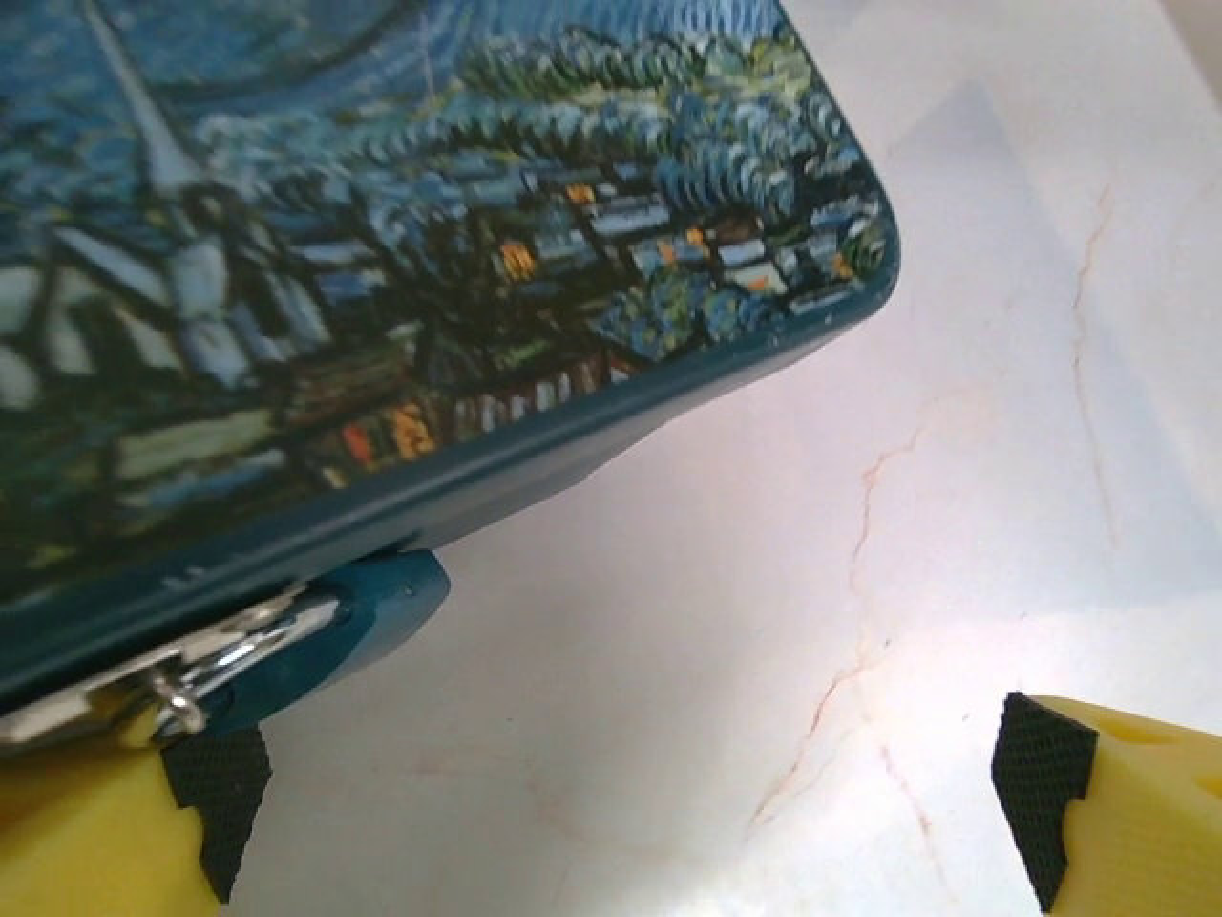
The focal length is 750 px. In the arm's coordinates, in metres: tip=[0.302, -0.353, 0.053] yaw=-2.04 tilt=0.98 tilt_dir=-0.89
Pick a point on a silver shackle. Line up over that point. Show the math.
Silver shackle: at (226, 654)
Going straight down, the gripper lands at: (513, 748)
Offset right in the image: about -0.047 m
Offset up in the image: about 0.006 m
Image right, in the arm's axes = (cos(yaw), sin(yaw)) = (cos(-2.04), sin(-2.04)) = (-0.452, -0.892)
Image up, in the arm's axes = (-sin(yaw), cos(yaw)) = (0.892, -0.452)
Move = offset right * image right + offset up * image up = -0.047 * (-0.452, -0.892) + 0.006 * (0.892, -0.452) = (0.027, 0.039) m
Goal = tip + move = (0.302, -0.353) + (0.027, 0.039) = (0.329, -0.314) m
Length of the move = sqrt(0.027^2 + 0.039^2) = 0.047 m
Lined up to begin with (within 0.02 m)? 0.047 >= 0.02, so no
